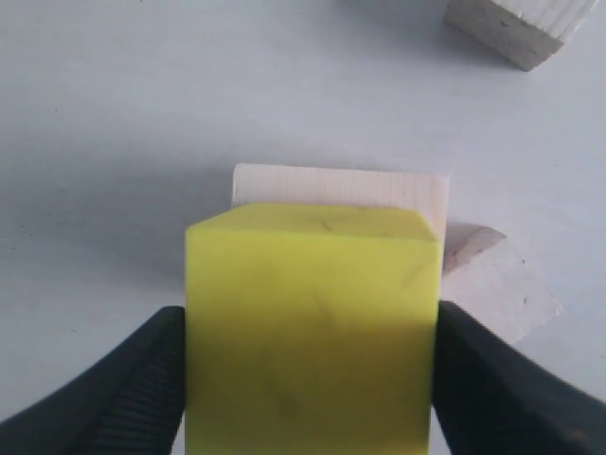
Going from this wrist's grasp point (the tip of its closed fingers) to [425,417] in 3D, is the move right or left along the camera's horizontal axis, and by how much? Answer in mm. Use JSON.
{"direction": "right", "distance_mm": 25}

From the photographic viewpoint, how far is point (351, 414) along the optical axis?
2.79 inches

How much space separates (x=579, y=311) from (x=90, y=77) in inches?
11.34

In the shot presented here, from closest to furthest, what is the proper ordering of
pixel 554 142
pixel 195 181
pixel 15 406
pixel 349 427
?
pixel 349 427, pixel 554 142, pixel 195 181, pixel 15 406

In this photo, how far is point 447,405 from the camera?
3.88 inches

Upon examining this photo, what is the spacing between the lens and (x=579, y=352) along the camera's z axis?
0.768 ft

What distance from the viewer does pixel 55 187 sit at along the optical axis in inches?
10.93

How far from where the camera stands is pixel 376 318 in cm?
10.0

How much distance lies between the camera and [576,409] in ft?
0.222

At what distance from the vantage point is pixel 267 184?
17.4cm

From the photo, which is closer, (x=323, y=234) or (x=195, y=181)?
(x=323, y=234)

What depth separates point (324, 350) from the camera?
92 millimetres

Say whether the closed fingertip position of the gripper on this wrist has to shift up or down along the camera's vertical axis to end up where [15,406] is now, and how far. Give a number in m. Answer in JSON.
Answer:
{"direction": "down", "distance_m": 0.091}

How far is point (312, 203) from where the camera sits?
17.0 centimetres

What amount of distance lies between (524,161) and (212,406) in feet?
0.633

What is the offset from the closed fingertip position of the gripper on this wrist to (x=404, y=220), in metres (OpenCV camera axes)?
(0.027, -0.031, 0.011)

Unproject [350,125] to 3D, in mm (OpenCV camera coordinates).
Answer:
(26, -44, 244)

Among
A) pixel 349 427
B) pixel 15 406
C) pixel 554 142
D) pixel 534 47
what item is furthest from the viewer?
pixel 15 406

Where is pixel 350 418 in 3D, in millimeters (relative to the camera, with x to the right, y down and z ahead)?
(7, 31, 70)

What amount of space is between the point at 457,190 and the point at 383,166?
0.039 metres

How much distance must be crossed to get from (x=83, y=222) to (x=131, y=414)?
222 mm

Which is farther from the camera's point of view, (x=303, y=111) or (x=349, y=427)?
(x=303, y=111)

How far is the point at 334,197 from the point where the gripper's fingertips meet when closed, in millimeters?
63

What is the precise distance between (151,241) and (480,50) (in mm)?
203

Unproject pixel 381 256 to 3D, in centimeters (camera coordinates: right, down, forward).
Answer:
(1.7, 1.0, 9.8)

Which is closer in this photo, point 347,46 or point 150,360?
point 150,360

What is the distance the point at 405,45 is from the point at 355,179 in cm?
10.5
